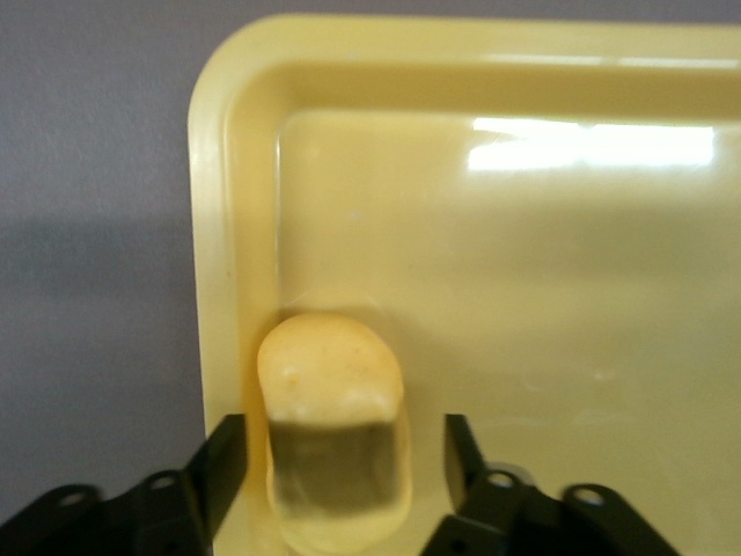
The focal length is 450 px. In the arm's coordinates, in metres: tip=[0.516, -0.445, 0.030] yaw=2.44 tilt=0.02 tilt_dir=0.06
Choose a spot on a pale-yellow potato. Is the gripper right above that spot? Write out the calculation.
Pale-yellow potato: pixel (329, 372)
Spot straight below the gripper: (347, 442)
Offset right in the picture ≈ -0.007 m
Offset up in the picture ≈ 0.027 m
Picture right, in the arm's axes = (cos(yaw), sin(yaw)) = (cos(2.44), sin(2.44)) = (-0.764, 0.645)
Picture up, in the arm's axes = (-sin(yaw), cos(yaw)) = (-0.645, -0.764)
Move = offset right × picture right + offset up × picture up = -0.007 × (-0.764, 0.645) + 0.027 × (-0.645, -0.764) = (-0.012, -0.025) m
Goal = tip + move = (0.516, -0.445) + (-0.012, -0.025) = (0.504, -0.470) m
Length of the move = √((-0.012)² + (-0.025)²) = 0.028 m
Lined up (within 0.02 m)? 0.028 ≥ 0.02, so no
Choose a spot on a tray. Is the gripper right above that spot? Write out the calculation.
Tray: pixel (557, 291)
Spot straight below the gripper: (347, 442)
Offset right in the picture ≈ 0.092 m
Offset up in the picture ≈ 0.053 m
Picture right, in the arm's axes = (cos(yaw), sin(yaw)) = (cos(2.44), sin(2.44)) = (-0.764, 0.645)
Picture up, in the arm's axes = (-sin(yaw), cos(yaw)) = (-0.645, -0.764)
Move = offset right × picture right + offset up × picture up = 0.092 × (-0.764, 0.645) + 0.053 × (-0.645, -0.764) = (-0.104, 0.019) m
Goal = tip + move = (0.516, -0.445) + (-0.104, 0.019) = (0.412, -0.426) m
Length of the move = √((-0.104)² + 0.019²) = 0.106 m
Lined up (within 0.02 m)? 0.106 ≥ 0.02, so no
